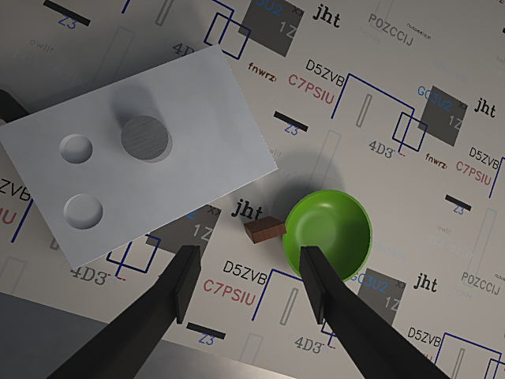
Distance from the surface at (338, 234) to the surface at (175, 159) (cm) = 21.1
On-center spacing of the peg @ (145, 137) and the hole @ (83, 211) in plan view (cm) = 8.6
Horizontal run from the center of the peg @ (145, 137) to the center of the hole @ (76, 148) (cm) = 6.4
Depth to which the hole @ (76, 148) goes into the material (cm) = 0.6
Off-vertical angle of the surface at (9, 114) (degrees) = 90
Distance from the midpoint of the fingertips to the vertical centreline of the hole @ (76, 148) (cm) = 15.9
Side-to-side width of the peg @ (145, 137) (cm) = 3.8
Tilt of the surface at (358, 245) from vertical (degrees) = 36
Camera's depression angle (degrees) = 81
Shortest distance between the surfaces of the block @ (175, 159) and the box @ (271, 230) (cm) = 4.1
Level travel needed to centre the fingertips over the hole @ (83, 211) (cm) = 13.6
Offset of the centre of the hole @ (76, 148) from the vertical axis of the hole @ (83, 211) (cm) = 5.6
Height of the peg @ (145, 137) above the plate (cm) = 2.0
